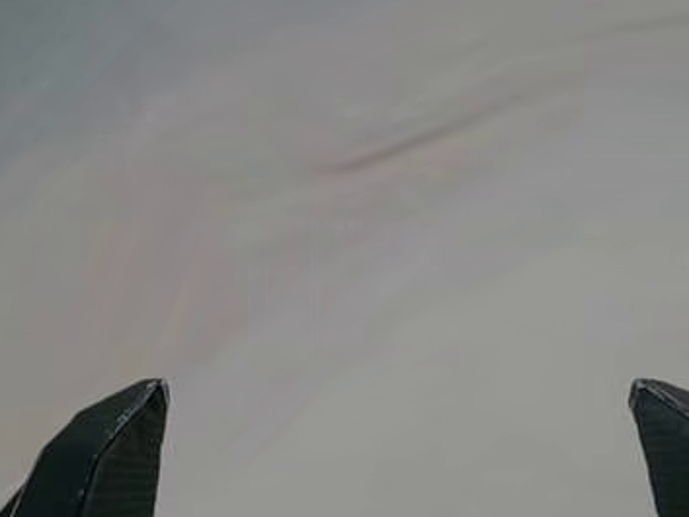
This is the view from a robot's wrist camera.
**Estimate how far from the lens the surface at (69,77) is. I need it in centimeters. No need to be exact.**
95 cm

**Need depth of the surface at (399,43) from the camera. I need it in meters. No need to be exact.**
0.82 m

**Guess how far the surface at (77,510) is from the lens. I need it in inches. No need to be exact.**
3 in

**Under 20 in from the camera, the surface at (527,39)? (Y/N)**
N

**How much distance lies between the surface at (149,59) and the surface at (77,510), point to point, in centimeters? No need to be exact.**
90 cm

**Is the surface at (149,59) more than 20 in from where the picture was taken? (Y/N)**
Y

